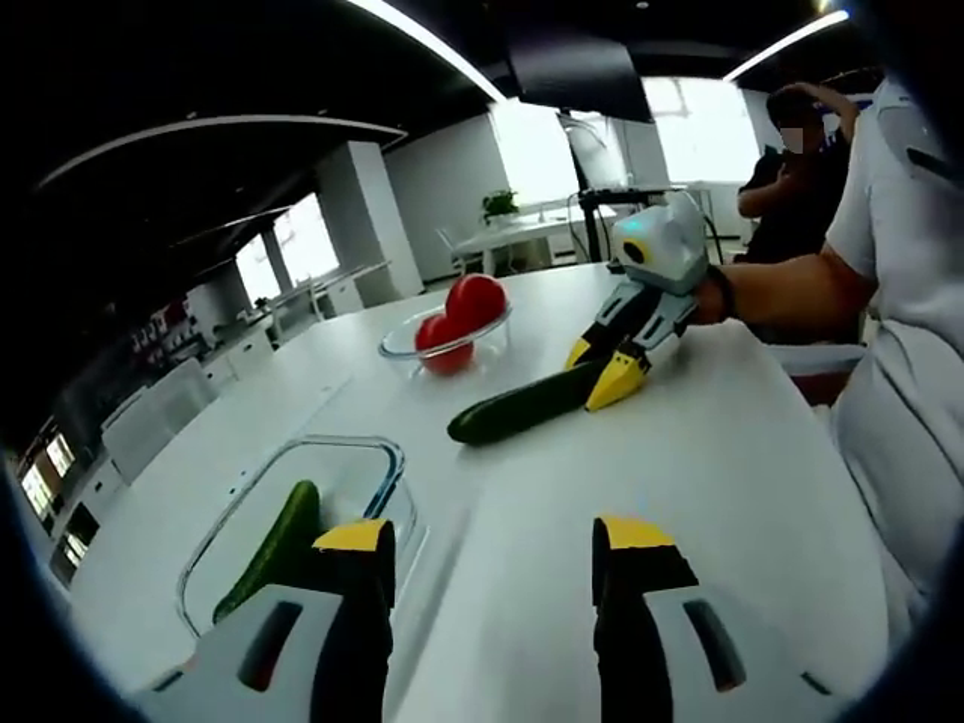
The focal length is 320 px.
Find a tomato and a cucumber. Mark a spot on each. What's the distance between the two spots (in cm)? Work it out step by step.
Tomato: at (476, 302), depth ≈ 33.4 cm
Cucumber: at (523, 407), depth ≈ 25.7 cm
Difference in the image plane ≈ 11.0 cm
Depth difference = 33.4 − 25.7 = 7.7 cm
Total distance = √(difference in the image plane² + depth difference²) = √(11.0² + 7.7²) = 13.4 cm
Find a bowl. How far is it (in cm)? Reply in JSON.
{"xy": [399, 339], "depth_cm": 40.0}
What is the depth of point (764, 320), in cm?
24.2
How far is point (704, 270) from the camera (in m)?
0.23
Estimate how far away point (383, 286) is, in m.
3.72
